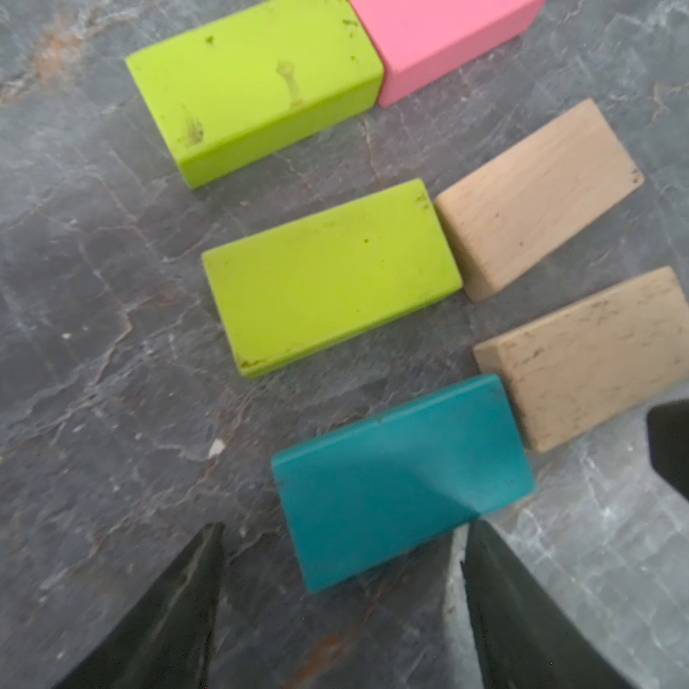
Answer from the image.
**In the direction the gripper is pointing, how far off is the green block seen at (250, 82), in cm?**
5 cm forward.

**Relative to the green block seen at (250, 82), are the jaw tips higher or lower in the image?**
The jaw tips are lower in the image.

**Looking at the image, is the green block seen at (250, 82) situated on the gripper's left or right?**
Left, I think.

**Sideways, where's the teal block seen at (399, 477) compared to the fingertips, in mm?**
It's 14 mm right.

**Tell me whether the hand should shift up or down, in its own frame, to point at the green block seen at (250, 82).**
You'd move up.

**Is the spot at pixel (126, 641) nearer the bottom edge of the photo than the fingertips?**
Yes.

